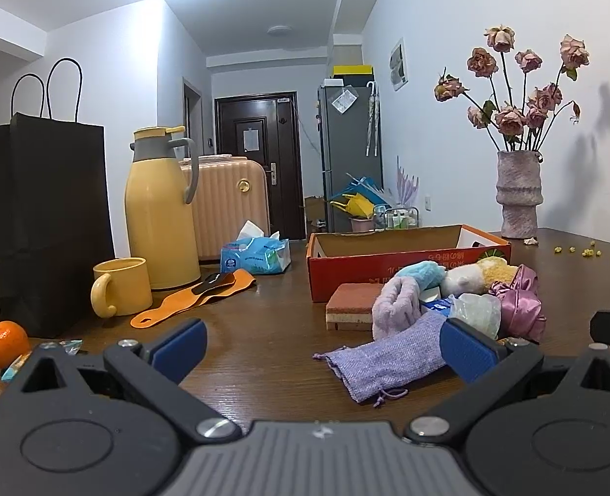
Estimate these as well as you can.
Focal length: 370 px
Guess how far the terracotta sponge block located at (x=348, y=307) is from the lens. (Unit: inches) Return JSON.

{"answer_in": 17.1}

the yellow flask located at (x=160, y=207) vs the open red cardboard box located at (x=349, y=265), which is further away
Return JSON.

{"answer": "yellow flask"}

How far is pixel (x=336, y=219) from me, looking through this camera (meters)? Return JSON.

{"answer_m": 3.473}

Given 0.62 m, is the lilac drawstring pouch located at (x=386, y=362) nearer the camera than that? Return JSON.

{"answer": true}

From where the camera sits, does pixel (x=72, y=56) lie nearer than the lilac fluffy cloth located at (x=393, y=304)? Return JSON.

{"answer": false}

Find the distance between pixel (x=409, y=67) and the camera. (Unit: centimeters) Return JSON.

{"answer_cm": 219.5}

